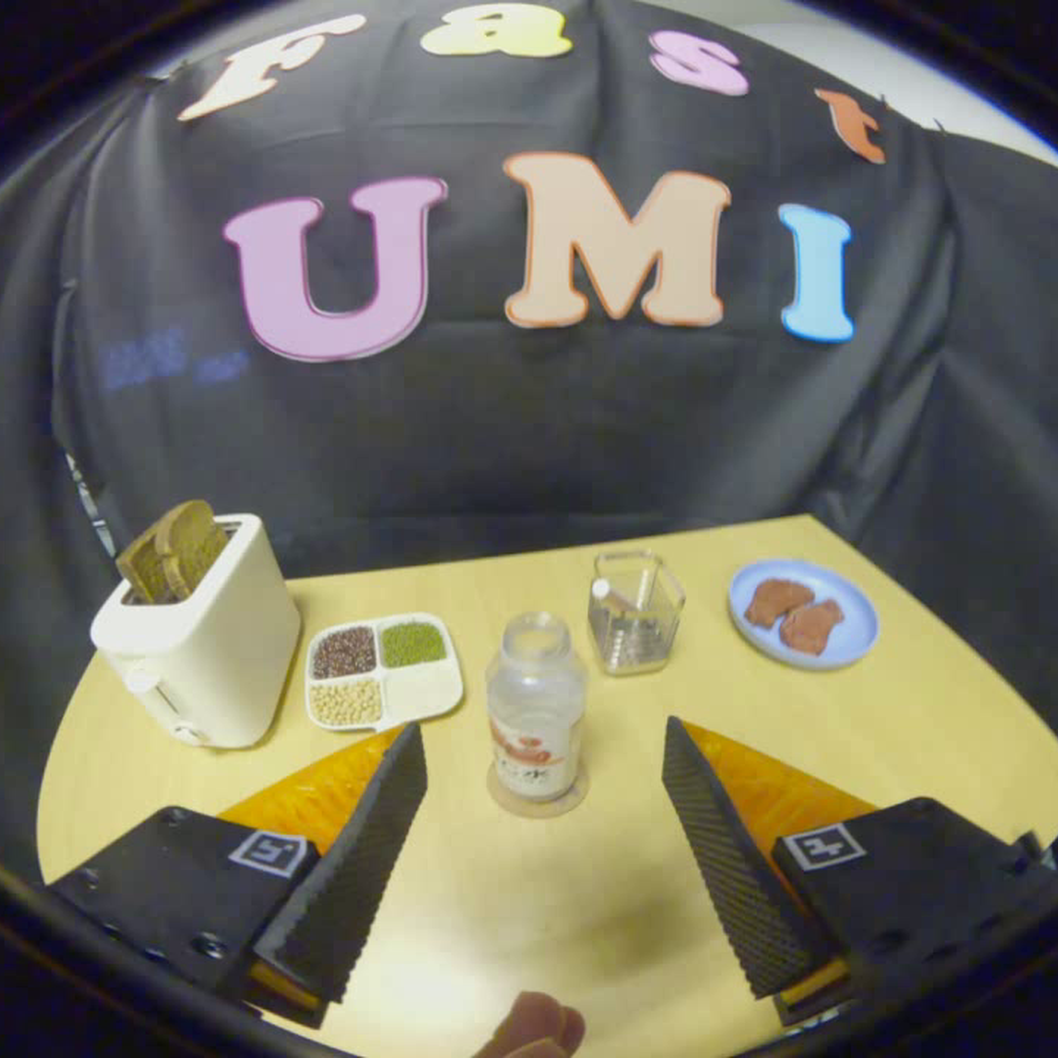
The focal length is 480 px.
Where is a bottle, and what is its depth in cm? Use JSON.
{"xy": [535, 726], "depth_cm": 26.2}
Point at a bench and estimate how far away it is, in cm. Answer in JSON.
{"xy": [927, 720], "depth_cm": 37.5}
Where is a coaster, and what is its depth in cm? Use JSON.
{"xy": [535, 807], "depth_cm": 32.6}
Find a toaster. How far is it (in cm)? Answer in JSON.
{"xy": [196, 631], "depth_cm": 27.7}
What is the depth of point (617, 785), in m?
0.351
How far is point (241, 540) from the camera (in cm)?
37.8
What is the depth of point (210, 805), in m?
0.276
